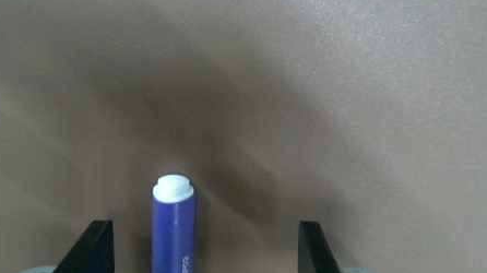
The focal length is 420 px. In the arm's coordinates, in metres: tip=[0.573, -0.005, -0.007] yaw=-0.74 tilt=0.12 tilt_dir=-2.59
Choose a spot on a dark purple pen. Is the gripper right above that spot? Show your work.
Dark purple pen: at (174, 261)
Spot straight below the gripper: (205, 240)
Error right in the image ≈ -0.010 m
Error up in the image ≈ 0.000 m
Image right, in the arm's axes = (cos(yaw), sin(yaw)) = (cos(-0.74), sin(-0.74)) = (0.738, -0.674)
Image up, in the arm's axes = (-sin(yaw), cos(yaw)) = (0.674, 0.738)
Move = error right * image right + error up * image up = -0.010 * (0.738, -0.674) + 0.000 * (0.674, 0.738) = (-0.007, 0.007) m
Goal = tip + move = (0.573, -0.005) + (-0.007, 0.007) = (0.566, 0.002) m
Distance to move = sqrt((-0.007)^2 + 0.007^2) = 0.010 m
Lined up (within 0.02 m)? 0.010 < 0.02, so yes
